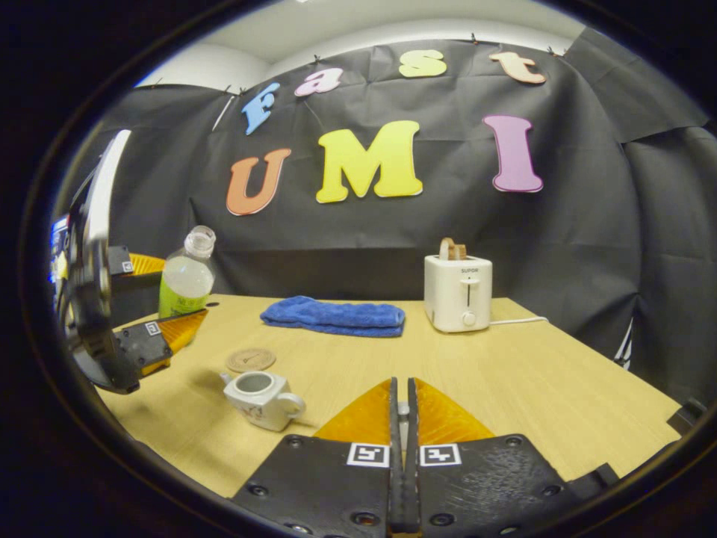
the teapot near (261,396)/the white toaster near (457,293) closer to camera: teapot
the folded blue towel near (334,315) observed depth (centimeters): 51.6
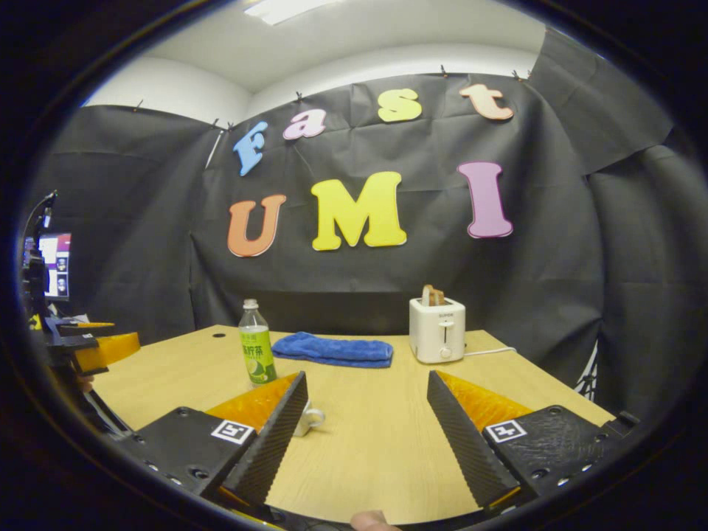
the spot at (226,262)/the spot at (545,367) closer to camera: spot at (545,367)
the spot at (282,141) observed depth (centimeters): 112.2
